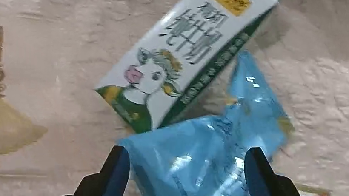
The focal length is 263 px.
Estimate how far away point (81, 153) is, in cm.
15.7
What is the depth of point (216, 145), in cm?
13.7
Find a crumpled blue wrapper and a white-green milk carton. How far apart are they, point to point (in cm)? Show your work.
Crumpled blue wrapper: pixel (207, 174), depth ≈ 13.0 cm
White-green milk carton: pixel (186, 47), depth ≈ 14.7 cm
Difference across the image ≈ 6.9 cm
Depth difference = 14.7 - 13.0 = 1.7 cm
Total distance = √(difference across the image² + depth difference²) = √(6.9² + 1.7²) = 7.1 cm
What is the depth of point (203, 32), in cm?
14.8
